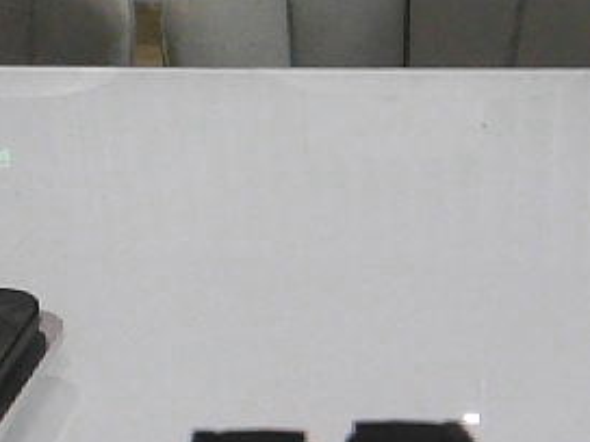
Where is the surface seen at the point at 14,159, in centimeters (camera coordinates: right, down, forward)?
(-18.9, -4.2, 72.0)

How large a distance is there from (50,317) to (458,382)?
0.602 feet

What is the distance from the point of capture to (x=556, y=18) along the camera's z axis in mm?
1050

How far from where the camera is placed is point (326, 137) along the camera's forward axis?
0.737m

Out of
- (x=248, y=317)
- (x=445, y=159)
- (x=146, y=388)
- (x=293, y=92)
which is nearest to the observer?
(x=146, y=388)

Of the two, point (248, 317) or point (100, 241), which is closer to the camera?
point (248, 317)

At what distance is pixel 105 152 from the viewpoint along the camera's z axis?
726mm

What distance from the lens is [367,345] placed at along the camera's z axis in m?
0.491

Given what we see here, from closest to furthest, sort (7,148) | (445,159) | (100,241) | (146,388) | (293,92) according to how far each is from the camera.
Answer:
(146,388), (100,241), (445,159), (7,148), (293,92)

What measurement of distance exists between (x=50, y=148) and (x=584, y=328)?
1.300 ft

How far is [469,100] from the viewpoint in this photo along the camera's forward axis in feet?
2.608

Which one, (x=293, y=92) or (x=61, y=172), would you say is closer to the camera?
(x=61, y=172)

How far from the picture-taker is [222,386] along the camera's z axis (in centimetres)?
46.3

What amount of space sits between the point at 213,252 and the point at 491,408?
0.195m

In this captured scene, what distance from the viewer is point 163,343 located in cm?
49.8

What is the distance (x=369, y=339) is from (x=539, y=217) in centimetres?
16.3

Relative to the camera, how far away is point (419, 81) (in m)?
0.842

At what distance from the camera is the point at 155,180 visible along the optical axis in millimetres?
676

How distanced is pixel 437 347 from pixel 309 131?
29.5cm

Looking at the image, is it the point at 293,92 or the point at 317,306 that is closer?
the point at 317,306

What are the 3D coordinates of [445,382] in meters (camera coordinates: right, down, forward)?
(0.065, 0.070, 0.462)

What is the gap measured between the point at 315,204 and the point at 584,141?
200mm

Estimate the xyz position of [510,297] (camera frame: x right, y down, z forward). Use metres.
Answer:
(0.107, 0.038, 0.526)
